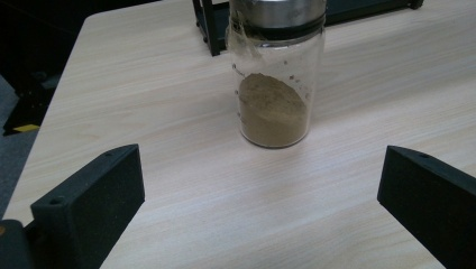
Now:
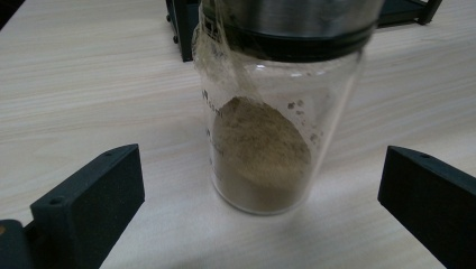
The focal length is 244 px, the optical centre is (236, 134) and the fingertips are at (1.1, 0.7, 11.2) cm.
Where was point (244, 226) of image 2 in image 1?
[263, 155]
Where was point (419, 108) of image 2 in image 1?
[399, 77]
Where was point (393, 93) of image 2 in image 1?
[379, 67]
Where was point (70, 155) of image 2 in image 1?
[143, 122]
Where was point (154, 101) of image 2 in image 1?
[193, 85]
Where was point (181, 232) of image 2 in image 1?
[221, 160]
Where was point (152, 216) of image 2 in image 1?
[202, 152]
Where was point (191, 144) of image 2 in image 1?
[224, 110]
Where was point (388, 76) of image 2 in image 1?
[377, 55]
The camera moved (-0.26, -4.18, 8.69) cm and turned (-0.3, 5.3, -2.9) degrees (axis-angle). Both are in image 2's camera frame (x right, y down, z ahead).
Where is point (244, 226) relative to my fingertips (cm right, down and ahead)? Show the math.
In image 1: (263, 155)
Lens distortion: small
Without the rotation = (263, 155) rotated by (0.3, -5.3, 2.9) degrees = (239, 154)
Parallax in y = 154 - 226 = -72 px
Pixels from centre = 154 - 134 = 20 px
Depth = (focal length * move down - pixels from centre * move ahead) / parallax = (244 * (-4.18) - 20 * 8.69) / (-72) = (-1019.92 - 173.8) / (-72) = -1193.72 / (-72) = 16.6 cm
Right of the camera = (x - centre x) * depth / focal length = (244 - 236) * 16.6 / 244 = 0.5 cm
Down from the camera = (y - centre y) * depth / focal length = (226 - 134) * 16.6 / 244 = 6.3 cm
Offset = (right, down, depth) - fingertips = (0.5, 6.3, 16.6) - (1.1, 0.7, 11.2) = (-0.6, 5.6, 5.4) cm
Would closing now pinch that exact spot? no
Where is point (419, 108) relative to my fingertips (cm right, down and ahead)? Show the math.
In image 1: (399, 77)
Lens distortion: small
Without the rotation = (399, 77) rotated by (0.3, -5.3, 2.9) degrees = (371, 86)
Parallax in x = 371 - 419 = -48 px
Pixels from centre = 371 - 236 = 135 px
Depth = (focal length * move right - pixels from centre * move ahead) / parallax = (244 * (-0.26) - 135 * 8.69) / (-48) = (-63.44 - 1173.15) / (-48) = -1236.59 / (-48) = 25.8 cm
Right of the camera ≈ 19.6 cm
Down from the camera ≈ -2.8 cm
Offset = (right, down, depth) - fingertips = (19.6, -2.8, 25.8) - (1.1, 0.7, 11.2) = (18.5, -3.5, 14.6) cm
Would closing now pinch that exact spot? no
